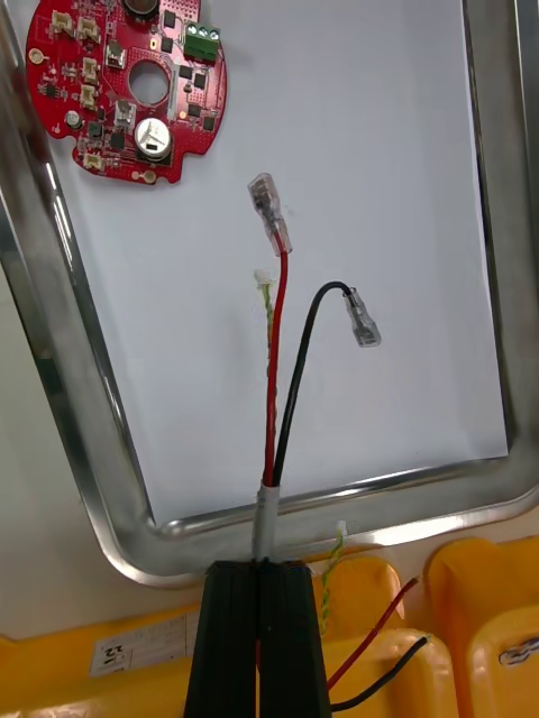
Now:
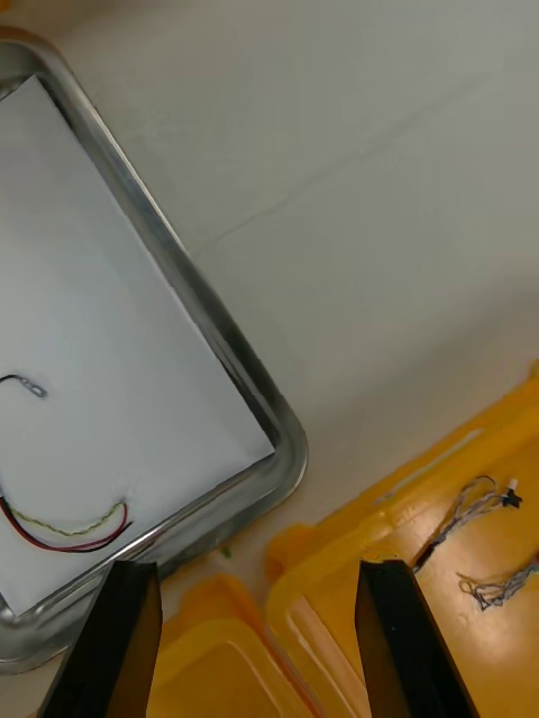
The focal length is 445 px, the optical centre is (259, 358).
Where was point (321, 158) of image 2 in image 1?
out of view
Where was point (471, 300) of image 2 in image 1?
out of view
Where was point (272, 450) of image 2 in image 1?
[506, 452]
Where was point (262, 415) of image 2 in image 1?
[511, 413]
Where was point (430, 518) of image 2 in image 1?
out of view
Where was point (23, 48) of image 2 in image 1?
out of view
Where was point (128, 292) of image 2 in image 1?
[429, 207]
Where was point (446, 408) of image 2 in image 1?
out of view
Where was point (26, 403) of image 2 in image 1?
[254, 297]
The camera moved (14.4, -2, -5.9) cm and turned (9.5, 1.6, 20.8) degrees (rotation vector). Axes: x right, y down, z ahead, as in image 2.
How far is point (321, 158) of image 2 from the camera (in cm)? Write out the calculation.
Same point in image 1: out of view, so can't triangulate
Depth: about 31.5 cm
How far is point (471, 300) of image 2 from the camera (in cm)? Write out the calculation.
Same point in image 1: out of view, so can't triangulate
Depth: about 33.0 cm
